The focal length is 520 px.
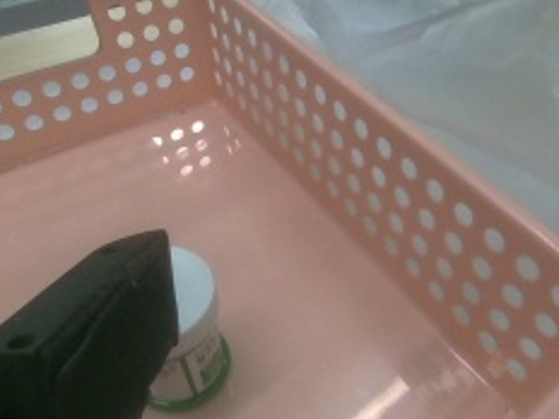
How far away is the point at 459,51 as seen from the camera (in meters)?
0.378

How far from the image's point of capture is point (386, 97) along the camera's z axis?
34.7 centimetres

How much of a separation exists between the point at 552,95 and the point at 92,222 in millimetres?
305

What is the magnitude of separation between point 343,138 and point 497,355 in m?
0.114

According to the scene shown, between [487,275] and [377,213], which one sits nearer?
[487,275]

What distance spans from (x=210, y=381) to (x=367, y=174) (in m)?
0.110

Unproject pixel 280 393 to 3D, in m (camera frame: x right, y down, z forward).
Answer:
(0.001, 0.077, 0.218)

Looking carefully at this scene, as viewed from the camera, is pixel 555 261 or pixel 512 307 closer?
pixel 555 261

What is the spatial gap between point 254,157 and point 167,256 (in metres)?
0.228

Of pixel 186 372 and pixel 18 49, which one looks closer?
pixel 186 372

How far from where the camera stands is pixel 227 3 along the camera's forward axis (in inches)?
11.22

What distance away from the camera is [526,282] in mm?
170

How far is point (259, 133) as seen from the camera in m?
0.315

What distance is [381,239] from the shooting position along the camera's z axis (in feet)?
0.792

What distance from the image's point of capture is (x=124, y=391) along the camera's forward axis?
0.075 m

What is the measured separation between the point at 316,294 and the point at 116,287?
0.180 meters

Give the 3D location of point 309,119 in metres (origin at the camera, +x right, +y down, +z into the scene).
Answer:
(0.015, -0.044, 0.256)

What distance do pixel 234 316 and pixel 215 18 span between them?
170 mm

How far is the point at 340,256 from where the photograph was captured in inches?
10.28

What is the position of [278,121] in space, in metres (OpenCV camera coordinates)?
(0.000, -0.047, 0.286)

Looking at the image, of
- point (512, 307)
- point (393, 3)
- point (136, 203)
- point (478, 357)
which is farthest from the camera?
point (393, 3)

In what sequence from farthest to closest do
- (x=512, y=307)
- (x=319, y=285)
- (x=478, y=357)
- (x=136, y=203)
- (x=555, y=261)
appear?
(x=136, y=203), (x=319, y=285), (x=478, y=357), (x=512, y=307), (x=555, y=261)

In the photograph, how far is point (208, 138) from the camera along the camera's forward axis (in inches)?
12.87
